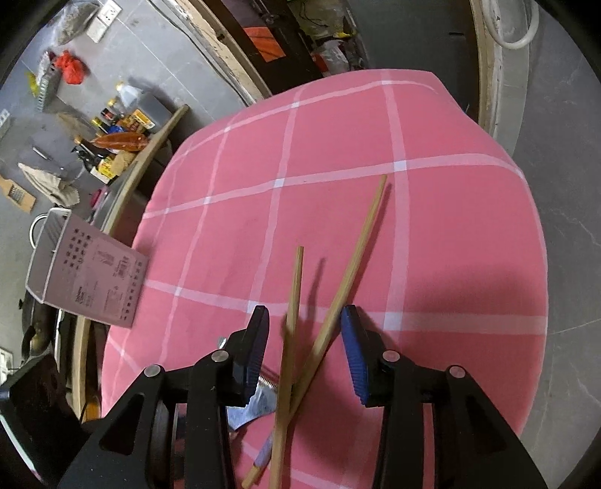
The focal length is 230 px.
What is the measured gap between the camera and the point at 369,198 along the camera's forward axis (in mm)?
147

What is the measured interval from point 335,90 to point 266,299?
8.50 inches

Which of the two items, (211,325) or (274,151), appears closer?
(211,325)

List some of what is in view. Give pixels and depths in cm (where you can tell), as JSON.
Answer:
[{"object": "chopsticks", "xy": [322, 331], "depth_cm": 11.7}, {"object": "pale printed box", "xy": [83, 274]}]

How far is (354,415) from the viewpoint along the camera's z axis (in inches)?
3.65

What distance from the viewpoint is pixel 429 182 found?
12.7 centimetres

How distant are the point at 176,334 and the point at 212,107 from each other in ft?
2.362

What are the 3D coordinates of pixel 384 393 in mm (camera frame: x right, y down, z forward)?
(28, 48, 65)

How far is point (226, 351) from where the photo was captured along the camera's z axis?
81mm

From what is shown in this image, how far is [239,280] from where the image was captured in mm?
177

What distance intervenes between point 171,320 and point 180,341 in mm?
30

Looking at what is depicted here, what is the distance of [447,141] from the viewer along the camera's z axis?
128 millimetres

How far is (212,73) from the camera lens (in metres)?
0.486

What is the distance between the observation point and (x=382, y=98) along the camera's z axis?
6.45 inches

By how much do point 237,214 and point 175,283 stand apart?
0.100 meters

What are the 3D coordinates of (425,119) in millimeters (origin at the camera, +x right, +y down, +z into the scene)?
(98, -106, 141)

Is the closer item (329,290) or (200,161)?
(329,290)

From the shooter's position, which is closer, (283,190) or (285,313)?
(285,313)
